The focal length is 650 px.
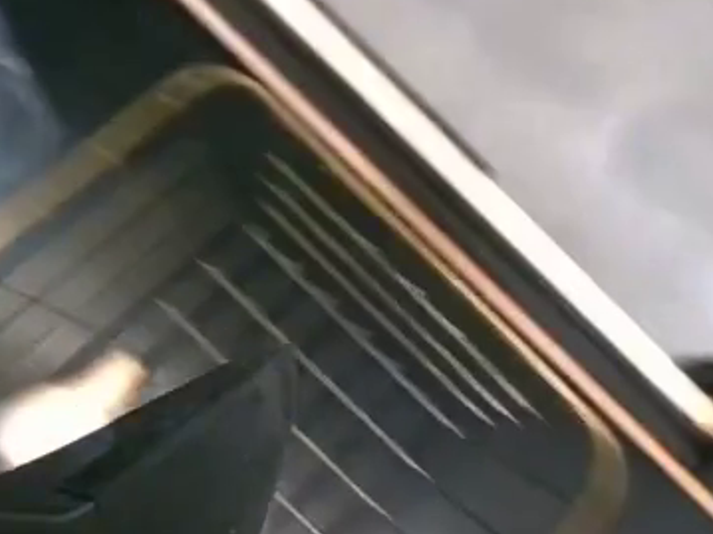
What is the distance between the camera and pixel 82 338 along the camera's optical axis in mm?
349

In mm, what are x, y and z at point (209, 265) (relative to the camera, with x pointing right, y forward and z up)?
(-76, 361, 1)

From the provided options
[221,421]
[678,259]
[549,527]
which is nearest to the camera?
[221,421]

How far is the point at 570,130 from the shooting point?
52.96 inches

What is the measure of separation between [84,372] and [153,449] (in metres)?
0.296

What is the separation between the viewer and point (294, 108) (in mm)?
380

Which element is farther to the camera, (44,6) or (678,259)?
(678,259)

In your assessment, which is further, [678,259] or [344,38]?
[678,259]

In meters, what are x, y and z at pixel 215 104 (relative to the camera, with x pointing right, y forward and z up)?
(-0.075, 0.370, 0.090)

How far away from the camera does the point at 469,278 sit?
0.371 metres

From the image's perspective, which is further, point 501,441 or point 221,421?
point 501,441

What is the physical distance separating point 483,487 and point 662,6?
1451 mm

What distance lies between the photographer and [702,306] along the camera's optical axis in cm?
130.9

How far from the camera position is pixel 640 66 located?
1386 millimetres

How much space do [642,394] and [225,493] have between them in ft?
1.108

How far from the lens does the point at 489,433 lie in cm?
35.9

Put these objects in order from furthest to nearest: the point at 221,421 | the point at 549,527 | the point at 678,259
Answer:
the point at 678,259, the point at 549,527, the point at 221,421

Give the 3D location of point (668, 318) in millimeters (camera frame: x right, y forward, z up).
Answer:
(669, 1298, -112)

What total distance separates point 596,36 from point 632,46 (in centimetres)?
9.1

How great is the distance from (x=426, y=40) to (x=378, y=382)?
1128mm

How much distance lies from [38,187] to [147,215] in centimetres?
5.4

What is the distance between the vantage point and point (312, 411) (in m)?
0.353

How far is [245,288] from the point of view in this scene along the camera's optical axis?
14.19 inches
